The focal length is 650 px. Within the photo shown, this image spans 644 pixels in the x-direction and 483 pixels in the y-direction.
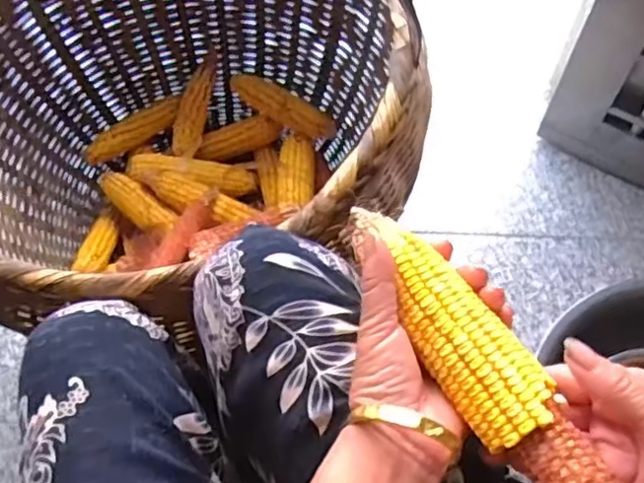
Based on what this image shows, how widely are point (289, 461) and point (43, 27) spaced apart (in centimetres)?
63.4

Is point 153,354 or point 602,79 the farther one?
point 602,79

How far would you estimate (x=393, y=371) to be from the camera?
33.5cm

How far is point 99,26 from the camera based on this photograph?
816mm

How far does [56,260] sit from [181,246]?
0.179 metres

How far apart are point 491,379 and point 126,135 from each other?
685 millimetres

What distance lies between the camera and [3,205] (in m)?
0.760

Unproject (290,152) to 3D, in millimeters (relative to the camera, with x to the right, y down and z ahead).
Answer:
(-41, -115, 837)

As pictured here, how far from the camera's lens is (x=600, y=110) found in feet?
2.768

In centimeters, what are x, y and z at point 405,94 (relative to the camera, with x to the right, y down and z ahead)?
(7.2, -12.6, 55.2)

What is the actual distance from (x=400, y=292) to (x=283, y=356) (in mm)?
84

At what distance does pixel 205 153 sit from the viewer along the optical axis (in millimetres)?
889

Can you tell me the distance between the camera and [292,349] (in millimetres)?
386

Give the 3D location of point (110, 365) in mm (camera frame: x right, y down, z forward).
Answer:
(-134, 79, 411)

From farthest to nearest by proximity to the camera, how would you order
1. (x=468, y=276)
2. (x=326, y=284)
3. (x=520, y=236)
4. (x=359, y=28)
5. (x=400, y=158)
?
(x=520, y=236), (x=359, y=28), (x=400, y=158), (x=326, y=284), (x=468, y=276)

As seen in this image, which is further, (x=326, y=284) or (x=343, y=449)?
(x=326, y=284)

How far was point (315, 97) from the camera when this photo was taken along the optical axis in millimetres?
876

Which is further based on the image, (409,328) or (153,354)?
(153,354)

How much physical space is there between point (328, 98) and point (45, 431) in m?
0.585

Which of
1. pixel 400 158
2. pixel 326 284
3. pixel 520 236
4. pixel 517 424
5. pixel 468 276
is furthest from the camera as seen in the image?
pixel 520 236

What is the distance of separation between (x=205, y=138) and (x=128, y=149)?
0.355 feet

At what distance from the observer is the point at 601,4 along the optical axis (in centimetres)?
72.5

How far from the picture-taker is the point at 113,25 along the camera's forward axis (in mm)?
826
